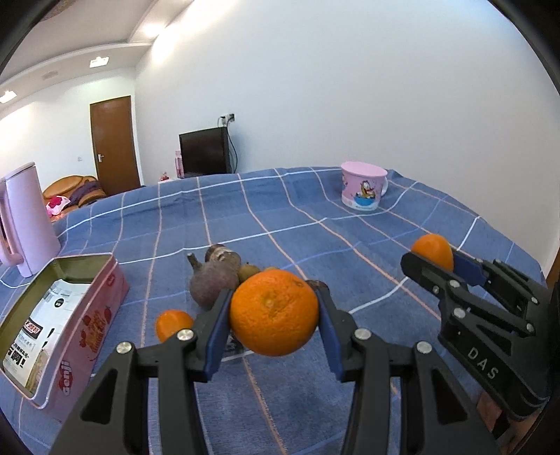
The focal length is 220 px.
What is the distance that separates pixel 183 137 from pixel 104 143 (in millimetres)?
2556

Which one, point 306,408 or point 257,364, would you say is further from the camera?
point 257,364

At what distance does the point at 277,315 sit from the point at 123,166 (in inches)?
178.18

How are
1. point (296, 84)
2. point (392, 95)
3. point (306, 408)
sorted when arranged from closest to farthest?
point (306, 408), point (392, 95), point (296, 84)

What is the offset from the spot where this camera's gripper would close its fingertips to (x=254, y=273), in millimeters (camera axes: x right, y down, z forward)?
(-20, 0, 85)

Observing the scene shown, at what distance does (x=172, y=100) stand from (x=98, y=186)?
181.2 cm

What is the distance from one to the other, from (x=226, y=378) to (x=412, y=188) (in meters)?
0.486

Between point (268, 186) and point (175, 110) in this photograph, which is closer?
point (268, 186)

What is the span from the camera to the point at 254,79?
1238 mm

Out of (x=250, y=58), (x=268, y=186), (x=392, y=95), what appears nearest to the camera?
(x=268, y=186)

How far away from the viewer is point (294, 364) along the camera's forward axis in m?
0.143

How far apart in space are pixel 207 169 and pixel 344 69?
4.455ft

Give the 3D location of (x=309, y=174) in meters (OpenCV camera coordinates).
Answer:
(0.083, -0.149, 0.476)

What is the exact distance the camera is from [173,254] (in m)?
0.283

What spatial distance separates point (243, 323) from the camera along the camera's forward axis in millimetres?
93

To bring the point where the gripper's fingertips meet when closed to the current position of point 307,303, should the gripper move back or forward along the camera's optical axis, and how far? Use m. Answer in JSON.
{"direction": "back", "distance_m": 0.032}

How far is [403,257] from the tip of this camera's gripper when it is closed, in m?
0.095

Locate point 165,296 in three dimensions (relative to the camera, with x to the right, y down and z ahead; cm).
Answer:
(-11.9, 6.2, 20.7)

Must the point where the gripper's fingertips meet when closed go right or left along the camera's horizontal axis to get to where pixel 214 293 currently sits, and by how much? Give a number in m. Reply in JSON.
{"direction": "left", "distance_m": 0.051}

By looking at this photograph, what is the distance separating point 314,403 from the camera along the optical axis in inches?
4.45

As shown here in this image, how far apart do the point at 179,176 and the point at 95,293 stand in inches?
94.21

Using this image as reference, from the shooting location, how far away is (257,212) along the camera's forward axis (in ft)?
1.335

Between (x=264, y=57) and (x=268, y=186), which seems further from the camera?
(x=264, y=57)

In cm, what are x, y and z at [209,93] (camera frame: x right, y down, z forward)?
(-58.8, -133.6, 157.4)

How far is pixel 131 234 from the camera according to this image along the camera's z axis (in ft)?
1.114

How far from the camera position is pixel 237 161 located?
1.683 metres

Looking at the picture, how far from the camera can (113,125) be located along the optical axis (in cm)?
275.6
